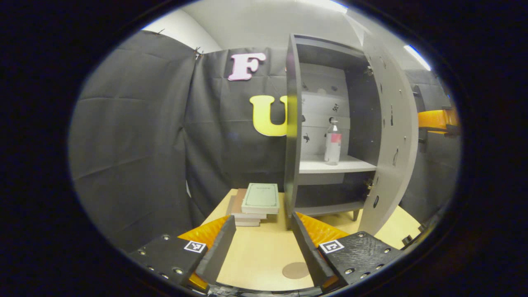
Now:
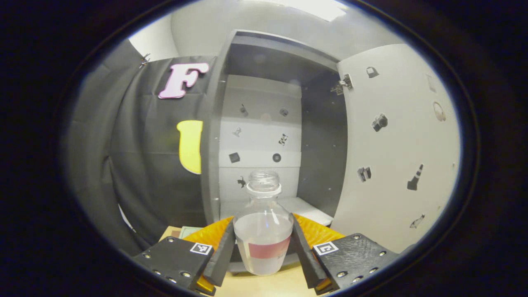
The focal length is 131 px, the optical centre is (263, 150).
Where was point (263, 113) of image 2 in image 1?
[320, 88]
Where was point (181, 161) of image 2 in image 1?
[255, 126]
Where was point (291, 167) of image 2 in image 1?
[343, 129]
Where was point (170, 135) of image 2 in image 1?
[245, 107]
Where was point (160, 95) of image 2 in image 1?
[229, 78]
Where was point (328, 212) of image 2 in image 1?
[372, 162]
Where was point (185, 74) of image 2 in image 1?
[247, 61]
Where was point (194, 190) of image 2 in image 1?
[266, 151]
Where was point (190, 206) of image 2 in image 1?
[259, 165]
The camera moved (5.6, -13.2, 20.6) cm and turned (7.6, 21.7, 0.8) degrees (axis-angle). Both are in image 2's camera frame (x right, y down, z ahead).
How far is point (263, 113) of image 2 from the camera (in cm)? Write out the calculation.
Same point in image 1: (320, 88)
Lens distortion: too large to triangulate
Depth ≈ 54.2 cm
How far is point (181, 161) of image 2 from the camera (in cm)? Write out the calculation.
Same point in image 1: (255, 126)
Lens distortion: too large to triangulate
Depth ≈ 58.8 cm
